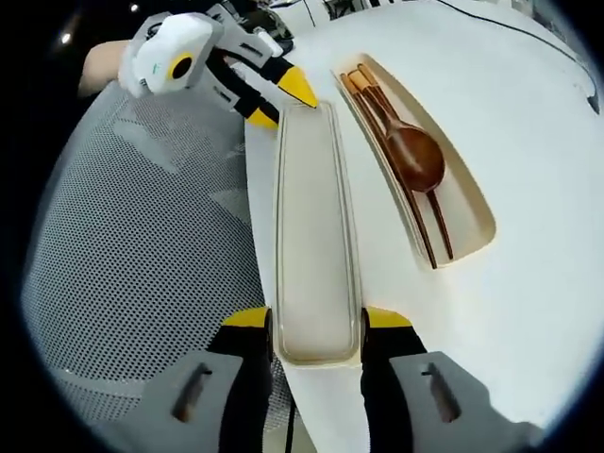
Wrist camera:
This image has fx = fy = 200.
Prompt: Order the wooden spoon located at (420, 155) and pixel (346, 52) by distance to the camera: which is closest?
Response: The wooden spoon located at (420, 155)

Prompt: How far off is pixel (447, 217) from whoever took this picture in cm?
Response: 11.1 cm

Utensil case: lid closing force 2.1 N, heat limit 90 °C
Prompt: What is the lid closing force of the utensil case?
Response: 2.1 N

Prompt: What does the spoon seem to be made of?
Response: Dark brown wood

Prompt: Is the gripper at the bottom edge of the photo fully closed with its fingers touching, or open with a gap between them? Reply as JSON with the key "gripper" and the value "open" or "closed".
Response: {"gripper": "open"}

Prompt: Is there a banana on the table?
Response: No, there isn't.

